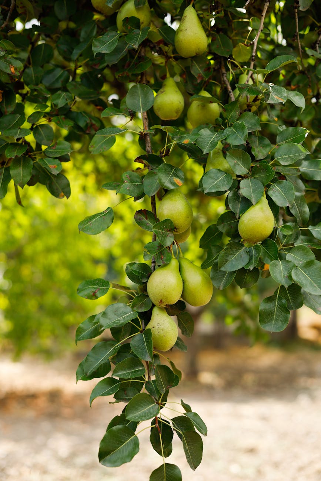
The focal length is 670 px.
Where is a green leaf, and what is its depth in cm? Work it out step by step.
Pixel: (274, 313)
Endpoints: (273, 332), (274, 293)
Size in the image = √((274 − 273)² + (332 − 293)²) = 39 px
Real size ≈ 6.4 cm
Depth = focal length × real size / size in the image = 670 × 6.4 / 39 = 109.9 cm
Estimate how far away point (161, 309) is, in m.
1.159
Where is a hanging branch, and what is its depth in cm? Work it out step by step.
Pixel: (147, 150)
Endpoints: (142, 46), (153, 269)
Size in the image = √((153 − 142)² + (269 − 46)²) = 223 px
Real size ≈ 41.7 cm
Depth = focal length × real size / size in the image = 670 × 41.7 / 223 = 125.3 cm
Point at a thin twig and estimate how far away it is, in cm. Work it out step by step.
Pixel: (226, 81)
Endpoints: (221, 59), (232, 101)
Size in the image = √((232 − 221)² + (101 − 59)²) = 43 px
Real size ≈ 8.6 cm
Depth = focal length × real size / size in the image = 670 × 8.6 / 43 = 134.0 cm
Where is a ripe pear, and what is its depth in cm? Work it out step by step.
Pixel: (190, 35)
Endpoints: (189, 5), (191, 56)
Size in the image = √((191 − 189)² + (56 − 5)²) = 51 px
Real size ≈ 9.9 cm
Depth = focal length × real size / size in the image = 670 × 9.9 / 51 = 130.1 cm
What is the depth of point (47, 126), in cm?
142.3
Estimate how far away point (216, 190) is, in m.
1.137
